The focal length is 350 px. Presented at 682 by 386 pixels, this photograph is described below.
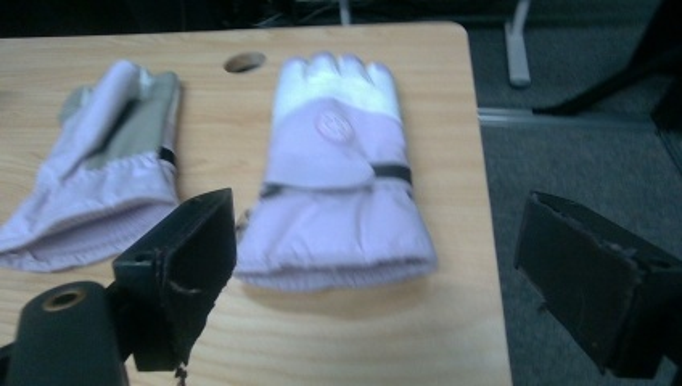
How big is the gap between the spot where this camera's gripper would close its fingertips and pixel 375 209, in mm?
92

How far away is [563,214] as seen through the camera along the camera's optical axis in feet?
0.25

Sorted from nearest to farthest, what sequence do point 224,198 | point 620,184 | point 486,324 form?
point 224,198, point 486,324, point 620,184

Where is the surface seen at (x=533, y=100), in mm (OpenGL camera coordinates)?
(689, 329, -1243)

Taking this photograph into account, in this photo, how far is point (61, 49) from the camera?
0.49m

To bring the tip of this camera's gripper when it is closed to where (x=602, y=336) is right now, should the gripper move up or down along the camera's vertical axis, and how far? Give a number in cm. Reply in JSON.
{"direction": "down", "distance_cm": 2.1}

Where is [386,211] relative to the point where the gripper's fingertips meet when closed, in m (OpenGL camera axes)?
(0.018, -0.004, -0.089)

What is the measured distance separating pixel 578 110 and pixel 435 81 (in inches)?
42.16

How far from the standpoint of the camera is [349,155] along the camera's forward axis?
0.772ft

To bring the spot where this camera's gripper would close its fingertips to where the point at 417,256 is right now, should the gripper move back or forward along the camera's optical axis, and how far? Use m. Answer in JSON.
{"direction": "forward", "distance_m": 0.074}

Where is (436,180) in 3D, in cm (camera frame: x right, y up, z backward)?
(7.0, 0.8, -25.4)

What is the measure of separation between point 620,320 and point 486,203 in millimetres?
183

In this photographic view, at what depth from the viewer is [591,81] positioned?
1.28m

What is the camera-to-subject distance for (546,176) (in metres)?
1.02

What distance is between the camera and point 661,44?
3.332ft

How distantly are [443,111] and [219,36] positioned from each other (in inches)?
12.88

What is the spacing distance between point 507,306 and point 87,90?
850 millimetres

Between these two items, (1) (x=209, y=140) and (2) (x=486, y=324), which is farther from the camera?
(1) (x=209, y=140)

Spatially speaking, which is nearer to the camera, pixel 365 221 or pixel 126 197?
pixel 365 221

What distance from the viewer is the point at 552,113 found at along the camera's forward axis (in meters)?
1.18

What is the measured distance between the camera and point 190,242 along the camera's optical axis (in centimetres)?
7.1

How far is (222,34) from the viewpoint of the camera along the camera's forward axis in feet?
1.53

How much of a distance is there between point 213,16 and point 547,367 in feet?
5.63

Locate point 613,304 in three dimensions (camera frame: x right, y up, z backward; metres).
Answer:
(0.049, -0.020, -0.062)

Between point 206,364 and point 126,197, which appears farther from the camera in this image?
point 126,197

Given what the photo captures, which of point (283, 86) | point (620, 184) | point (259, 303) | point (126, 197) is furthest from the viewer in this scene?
point (620, 184)

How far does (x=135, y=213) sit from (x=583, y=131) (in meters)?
1.29
